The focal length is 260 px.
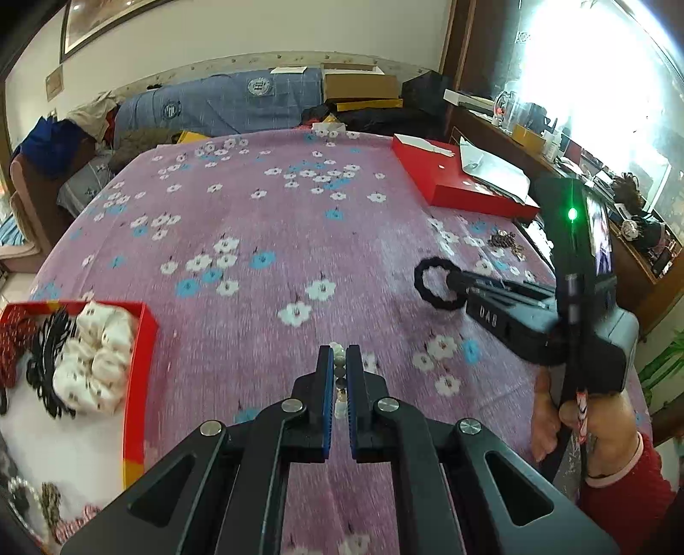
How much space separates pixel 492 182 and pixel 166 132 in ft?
5.42

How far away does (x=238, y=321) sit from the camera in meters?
0.20

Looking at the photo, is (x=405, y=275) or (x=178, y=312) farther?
(x=405, y=275)

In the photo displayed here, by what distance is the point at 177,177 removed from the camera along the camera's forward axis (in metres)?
0.35

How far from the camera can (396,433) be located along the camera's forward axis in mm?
68

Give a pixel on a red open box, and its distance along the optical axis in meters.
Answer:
(139, 367), 0.143 meters

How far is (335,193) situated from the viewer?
0.34m

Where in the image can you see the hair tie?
[438, 284]

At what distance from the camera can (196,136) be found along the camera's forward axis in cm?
110.7

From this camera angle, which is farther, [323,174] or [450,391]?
[323,174]

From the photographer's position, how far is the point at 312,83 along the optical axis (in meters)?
1.11

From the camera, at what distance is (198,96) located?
1066mm

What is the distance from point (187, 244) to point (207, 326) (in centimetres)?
11.6

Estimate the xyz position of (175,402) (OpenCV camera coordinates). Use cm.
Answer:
(-11.9, 8.5, 14.9)

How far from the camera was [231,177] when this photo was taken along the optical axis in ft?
1.18

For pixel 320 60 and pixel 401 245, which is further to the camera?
pixel 320 60

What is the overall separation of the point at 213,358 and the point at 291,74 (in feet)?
5.07

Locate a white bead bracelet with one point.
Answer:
[339, 372]

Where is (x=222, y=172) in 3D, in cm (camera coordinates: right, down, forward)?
(-19.3, -18.5, 37.0)

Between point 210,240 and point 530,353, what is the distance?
300 mm
